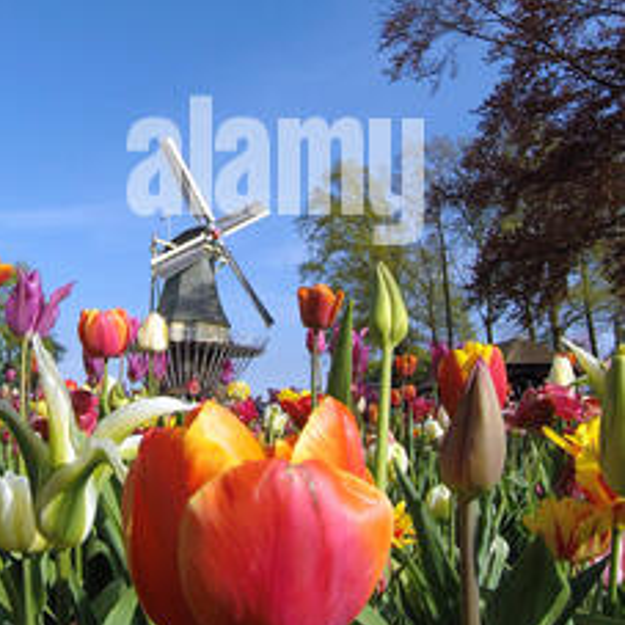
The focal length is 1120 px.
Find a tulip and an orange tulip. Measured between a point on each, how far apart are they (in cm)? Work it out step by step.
Tulip: pixel (469, 480), depth: about 45.5 cm
Orange tulip: pixel (254, 532), depth: about 34.3 cm
Offset across the image: about 8.6 cm
Depth offset = 45.5 - 34.3 = 11.2 cm
Straight-line distance = sqrt(offset across the image^2 + depth offset^2) = sqrt(8.6^2 + 11.2^2) = 14.1 cm
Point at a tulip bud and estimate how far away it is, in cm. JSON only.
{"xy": [474, 439], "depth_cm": 45.4}
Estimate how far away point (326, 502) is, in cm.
34.7
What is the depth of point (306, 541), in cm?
34.5
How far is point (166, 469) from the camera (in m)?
0.37
